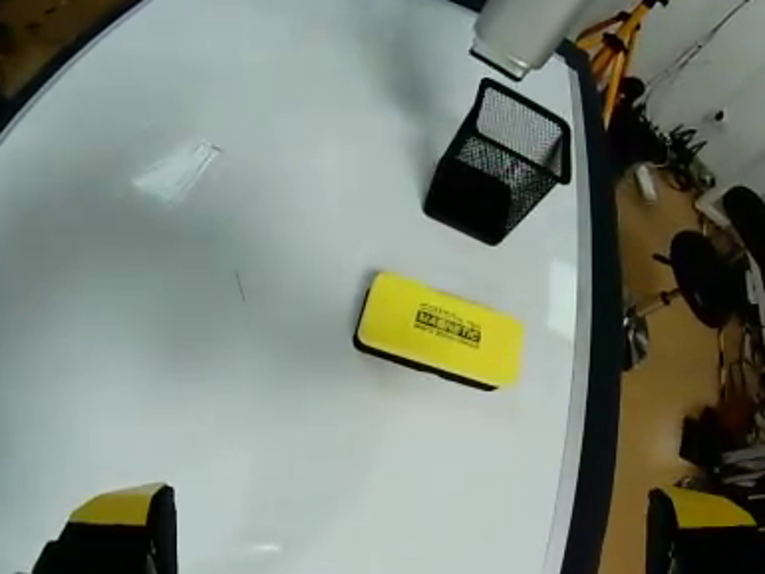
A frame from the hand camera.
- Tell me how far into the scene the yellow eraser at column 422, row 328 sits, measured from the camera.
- approx. 26.7 centimetres
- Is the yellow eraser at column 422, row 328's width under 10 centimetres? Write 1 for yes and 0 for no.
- 1
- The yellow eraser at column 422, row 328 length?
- approx. 11.0 centimetres
